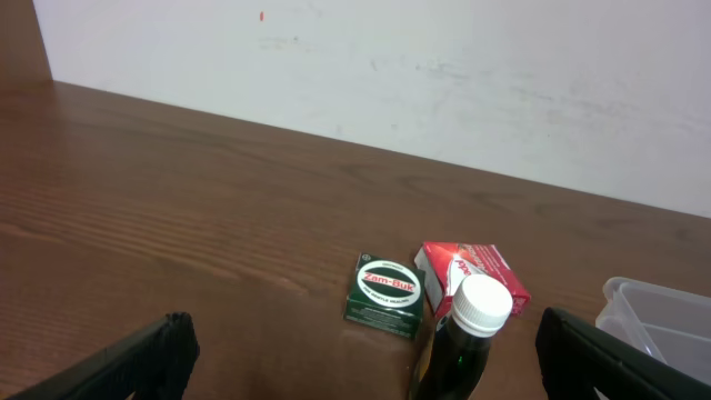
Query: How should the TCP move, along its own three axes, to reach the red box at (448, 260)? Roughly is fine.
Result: Right: 8 cm / down: 12 cm / forward: 21 cm
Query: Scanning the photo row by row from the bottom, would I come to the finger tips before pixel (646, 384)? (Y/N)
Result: N
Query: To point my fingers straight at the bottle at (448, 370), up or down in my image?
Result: Down
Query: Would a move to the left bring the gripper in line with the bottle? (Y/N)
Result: N
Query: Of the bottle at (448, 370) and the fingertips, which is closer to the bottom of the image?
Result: The bottle at (448, 370)
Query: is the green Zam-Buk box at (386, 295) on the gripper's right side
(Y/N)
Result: Y
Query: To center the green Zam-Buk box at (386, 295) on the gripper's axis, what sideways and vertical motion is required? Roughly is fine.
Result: Right: 2 cm / down: 13 cm
